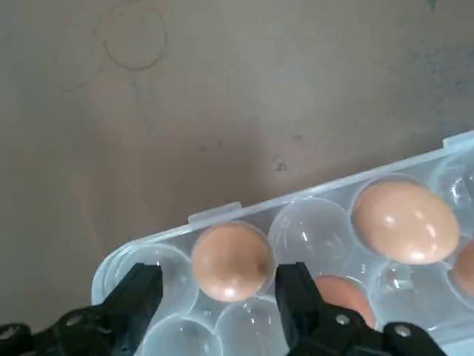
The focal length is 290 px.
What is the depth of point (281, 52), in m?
0.182
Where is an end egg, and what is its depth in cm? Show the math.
Location: (231, 261)
Endpoints: (192, 271), (271, 252)
Size in the image = sqrt((271 - 192)^2 + (271 - 252)^2) = 81 px
True size ≈ 4.4 cm
Distance from the camera = focal length * true size / size in the image = 290 * 4.4 / 81 = 15.8 cm
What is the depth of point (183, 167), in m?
0.190
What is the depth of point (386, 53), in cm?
18.0
